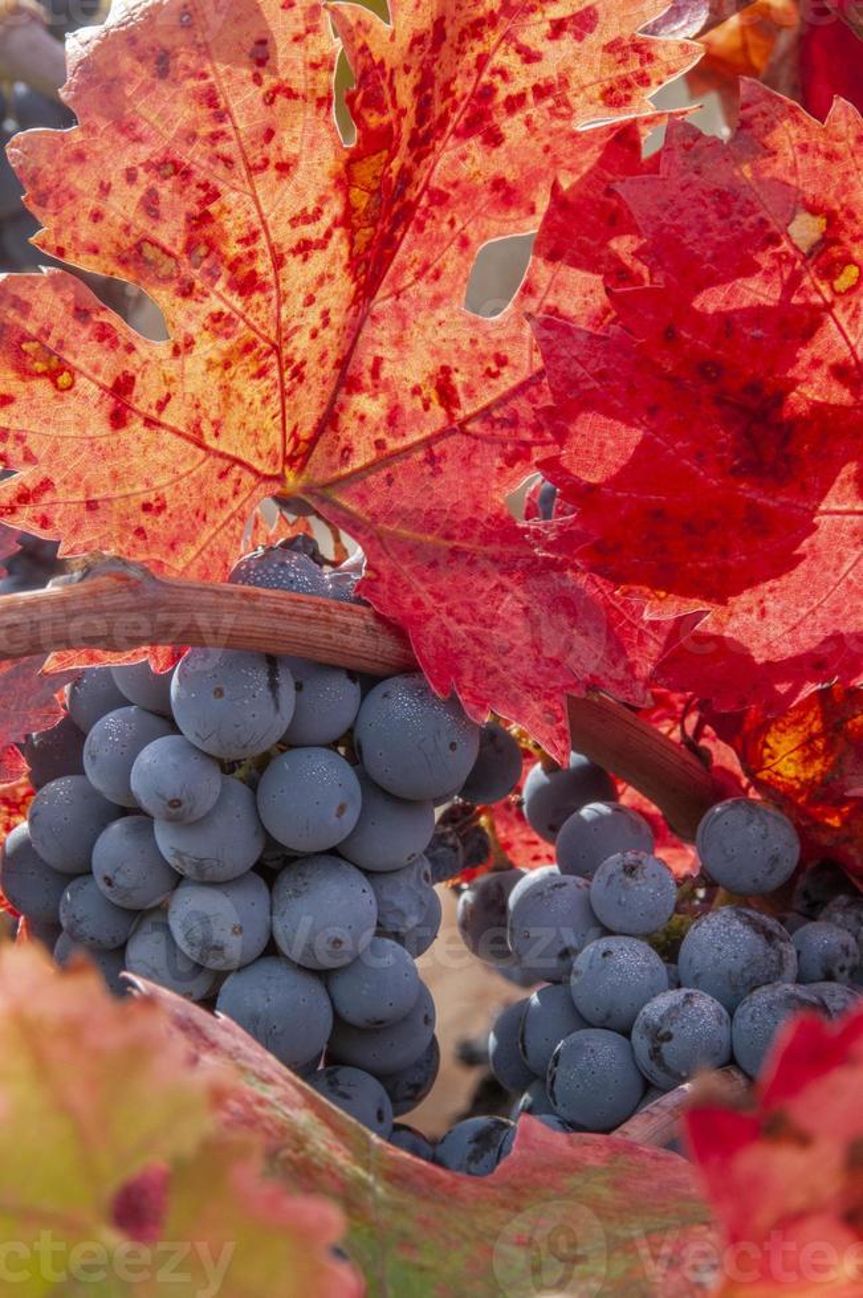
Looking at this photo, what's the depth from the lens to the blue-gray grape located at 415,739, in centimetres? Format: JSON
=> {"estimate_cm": 23.0}
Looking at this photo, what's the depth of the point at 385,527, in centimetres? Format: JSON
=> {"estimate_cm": 24.2}
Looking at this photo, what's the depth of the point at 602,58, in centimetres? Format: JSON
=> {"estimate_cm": 23.4}
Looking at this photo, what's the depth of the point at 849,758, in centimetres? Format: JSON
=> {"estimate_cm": 25.6}
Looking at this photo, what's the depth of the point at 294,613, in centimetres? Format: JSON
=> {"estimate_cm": 22.4}
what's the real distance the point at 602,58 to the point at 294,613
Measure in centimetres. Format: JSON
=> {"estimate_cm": 7.2}
